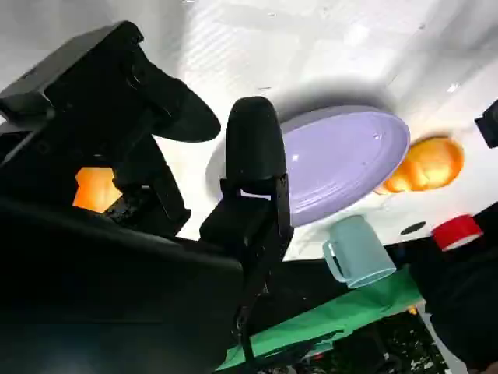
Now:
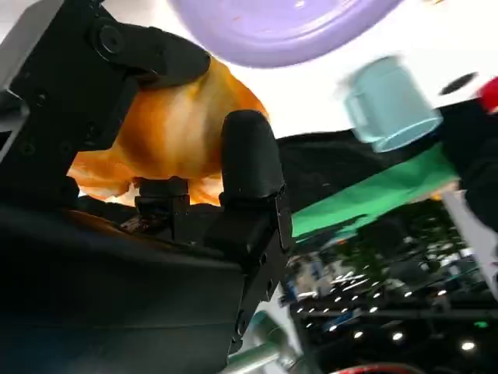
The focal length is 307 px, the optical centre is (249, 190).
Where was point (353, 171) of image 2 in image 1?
[331, 286]
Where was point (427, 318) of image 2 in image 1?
out of view
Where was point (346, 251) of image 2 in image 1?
[323, 365]
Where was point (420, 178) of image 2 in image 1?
[393, 297]
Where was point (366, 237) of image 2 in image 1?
[344, 350]
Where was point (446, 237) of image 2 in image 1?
[427, 354]
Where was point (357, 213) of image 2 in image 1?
[333, 329]
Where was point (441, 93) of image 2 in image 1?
[401, 233]
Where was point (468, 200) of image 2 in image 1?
[433, 324]
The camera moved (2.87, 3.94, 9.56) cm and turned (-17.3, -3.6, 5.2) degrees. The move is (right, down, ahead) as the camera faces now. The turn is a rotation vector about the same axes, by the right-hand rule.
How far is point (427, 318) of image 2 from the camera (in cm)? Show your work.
In image 1: out of view, so can't triangulate
Estimated depth: about 431.9 cm
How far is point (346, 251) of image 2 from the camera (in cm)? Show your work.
In image 1: (323, 365)
Lens distortion: small
Corrected for the turn = (323, 365) rotated by (17.3, 3.6, -5.2) degrees = (345, 252)
Parallax in x = 345 - 346 = -1 px, too small to triangulate
Estimated depth: about 411.6 cm
